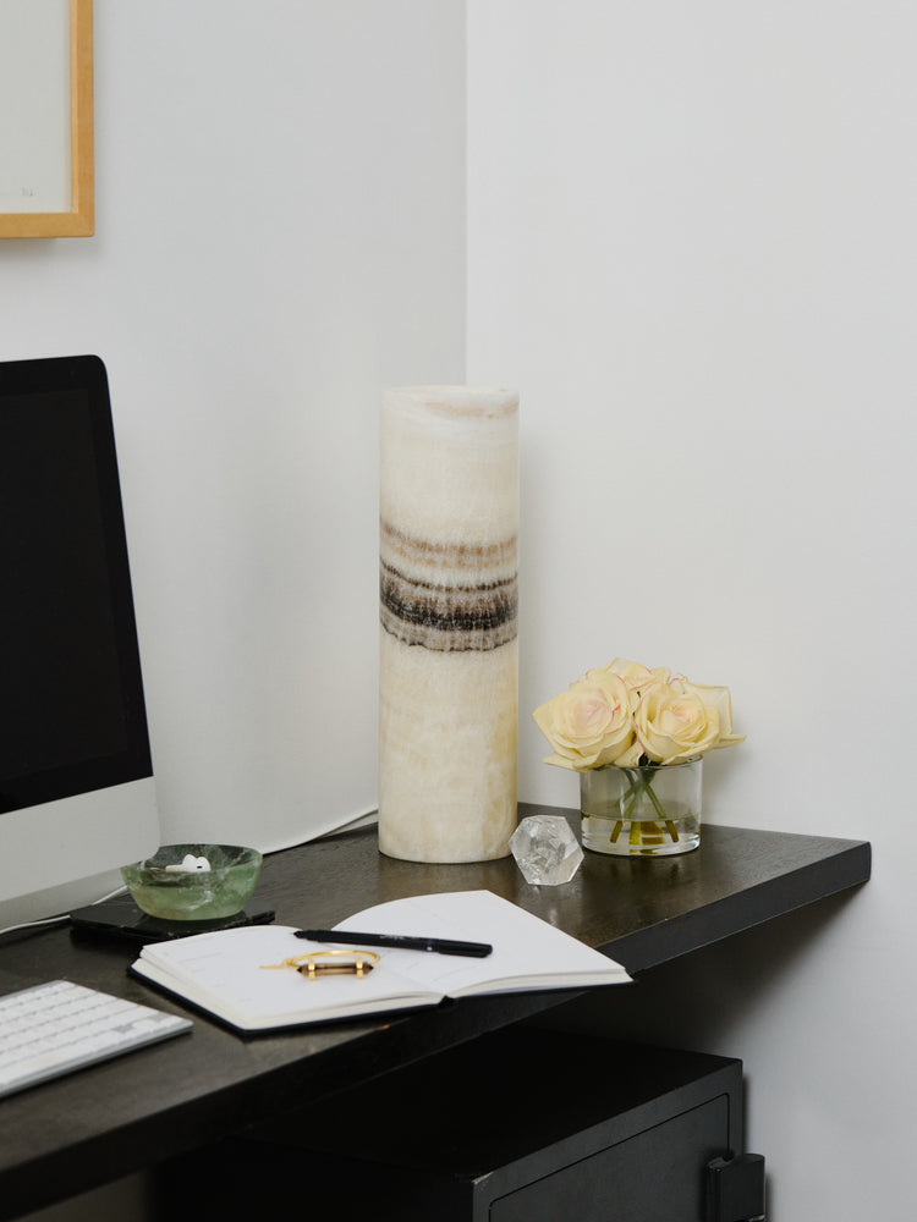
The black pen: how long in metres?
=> 0.13
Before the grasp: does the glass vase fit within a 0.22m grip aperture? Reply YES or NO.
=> YES
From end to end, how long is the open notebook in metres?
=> 0.30
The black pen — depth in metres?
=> 1.53
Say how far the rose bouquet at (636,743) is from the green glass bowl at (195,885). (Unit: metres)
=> 0.40
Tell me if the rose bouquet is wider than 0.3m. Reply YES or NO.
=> NO
